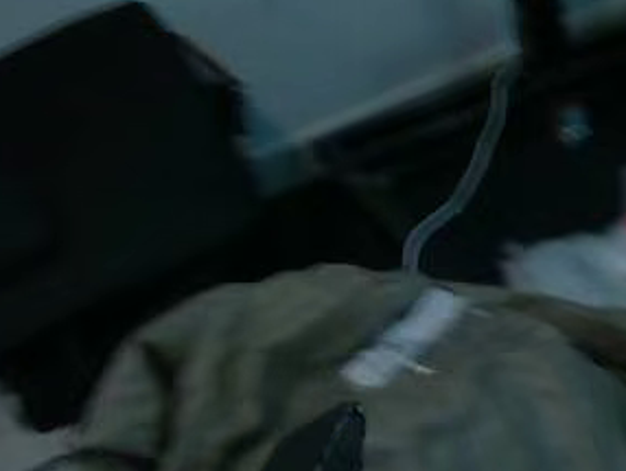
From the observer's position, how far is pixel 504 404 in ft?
2.12

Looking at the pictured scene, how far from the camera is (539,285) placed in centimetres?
106.3

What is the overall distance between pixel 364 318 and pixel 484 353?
0.10 m

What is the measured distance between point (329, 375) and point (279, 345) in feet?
0.15

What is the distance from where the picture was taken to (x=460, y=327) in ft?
2.30

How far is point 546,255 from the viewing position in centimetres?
109.9

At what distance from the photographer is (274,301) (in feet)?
2.43

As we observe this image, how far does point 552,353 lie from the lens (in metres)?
0.67

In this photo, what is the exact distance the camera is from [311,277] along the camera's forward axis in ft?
2.49

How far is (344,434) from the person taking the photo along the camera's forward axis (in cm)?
10.3

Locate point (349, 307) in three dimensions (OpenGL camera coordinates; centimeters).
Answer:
(3.0, -5.9, -72.6)

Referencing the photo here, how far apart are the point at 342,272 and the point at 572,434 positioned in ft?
0.78

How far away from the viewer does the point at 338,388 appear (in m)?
0.70

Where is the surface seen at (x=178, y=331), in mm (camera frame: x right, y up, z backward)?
(-104, -78, -728)

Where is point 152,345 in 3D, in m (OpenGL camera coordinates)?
(-0.123, -0.087, -0.725)
